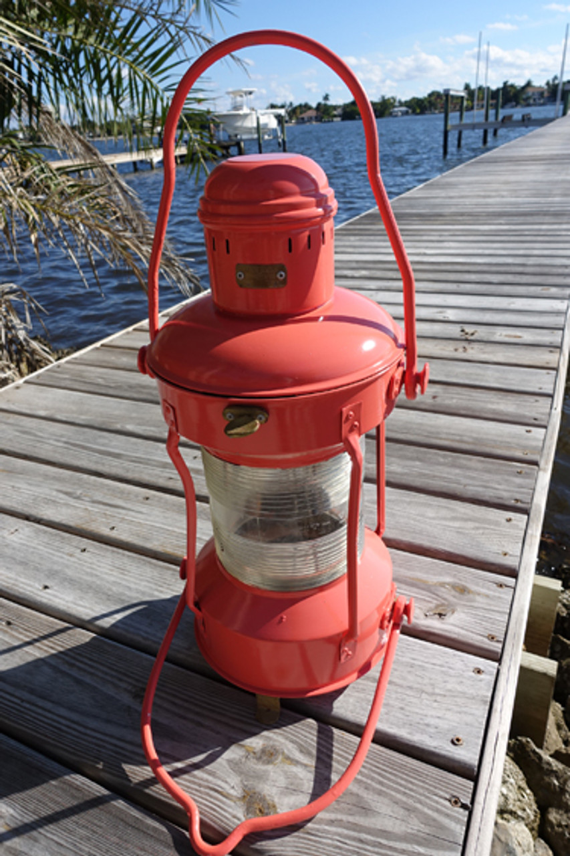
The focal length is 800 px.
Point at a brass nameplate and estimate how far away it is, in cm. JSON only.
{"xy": [261, 275], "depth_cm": 77.8}
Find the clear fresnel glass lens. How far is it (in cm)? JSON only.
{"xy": [280, 522], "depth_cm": 89.5}
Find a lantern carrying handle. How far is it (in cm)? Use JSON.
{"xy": [371, 164], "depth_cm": 77.5}
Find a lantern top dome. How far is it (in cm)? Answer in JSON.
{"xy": [267, 192], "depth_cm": 75.0}
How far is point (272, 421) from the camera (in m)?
0.759
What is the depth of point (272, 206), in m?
0.747
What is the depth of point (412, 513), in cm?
125.5
